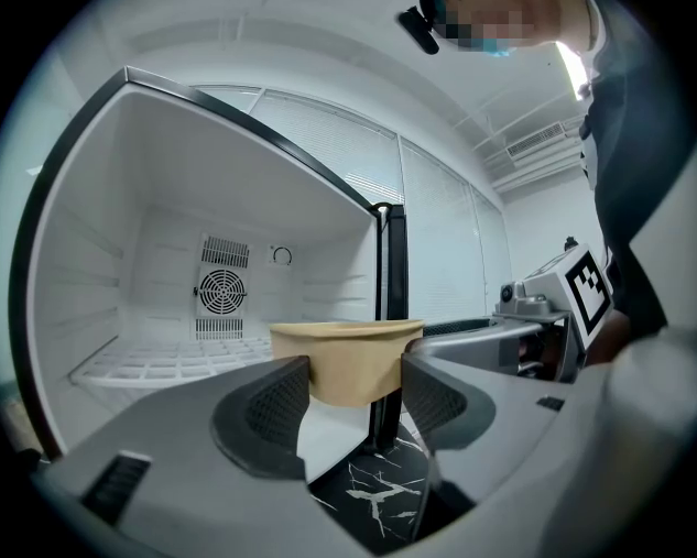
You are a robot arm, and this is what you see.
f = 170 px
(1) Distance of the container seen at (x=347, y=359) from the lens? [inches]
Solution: Approximately 3 inches.
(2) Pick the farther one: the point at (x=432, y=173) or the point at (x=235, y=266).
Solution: The point at (x=432, y=173).
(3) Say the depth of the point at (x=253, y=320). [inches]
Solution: Approximately 12 inches.
